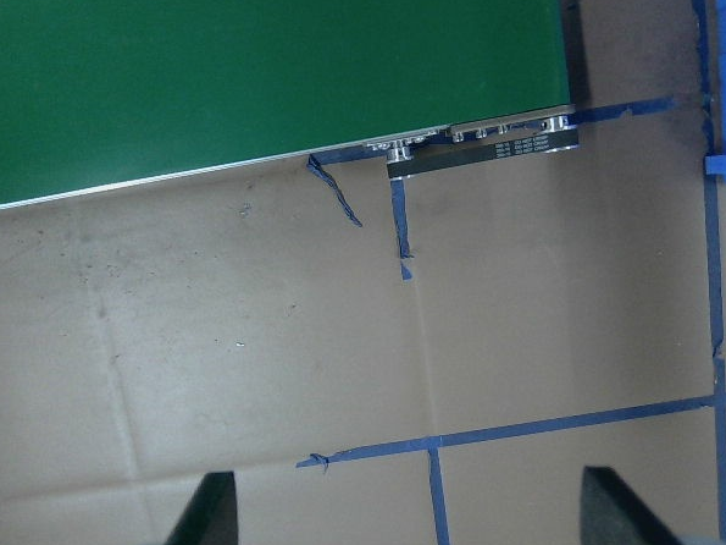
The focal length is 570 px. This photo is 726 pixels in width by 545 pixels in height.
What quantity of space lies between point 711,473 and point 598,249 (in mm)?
218

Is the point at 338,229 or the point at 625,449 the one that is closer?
the point at 338,229

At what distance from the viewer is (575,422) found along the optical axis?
1.523 ft

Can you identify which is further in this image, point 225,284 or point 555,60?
point 225,284

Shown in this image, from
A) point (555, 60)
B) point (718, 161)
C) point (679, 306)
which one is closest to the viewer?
point (555, 60)

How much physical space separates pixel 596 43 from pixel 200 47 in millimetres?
281

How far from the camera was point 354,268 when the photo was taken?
0.444m

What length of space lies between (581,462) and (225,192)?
0.362 meters

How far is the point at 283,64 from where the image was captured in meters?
0.353

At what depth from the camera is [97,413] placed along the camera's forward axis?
462 mm

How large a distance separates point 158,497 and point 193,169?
285 millimetres

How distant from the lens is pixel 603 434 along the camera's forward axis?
46.6 cm

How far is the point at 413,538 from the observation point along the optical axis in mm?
481

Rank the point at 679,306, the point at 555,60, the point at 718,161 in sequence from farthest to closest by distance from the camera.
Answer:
the point at 679,306 → the point at 718,161 → the point at 555,60

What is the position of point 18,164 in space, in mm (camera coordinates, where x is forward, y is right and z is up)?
(361, -219, 69)

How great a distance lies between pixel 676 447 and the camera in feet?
1.536

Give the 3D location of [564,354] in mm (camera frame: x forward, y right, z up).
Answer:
(455, 162, -66)

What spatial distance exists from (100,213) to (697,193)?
0.459m

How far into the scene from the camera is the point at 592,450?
1.535 ft

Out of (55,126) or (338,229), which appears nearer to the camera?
(55,126)

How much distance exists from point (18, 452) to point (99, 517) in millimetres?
85

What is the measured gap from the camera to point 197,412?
18.19 inches

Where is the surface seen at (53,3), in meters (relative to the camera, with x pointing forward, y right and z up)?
(0.347, -0.190, 0.165)
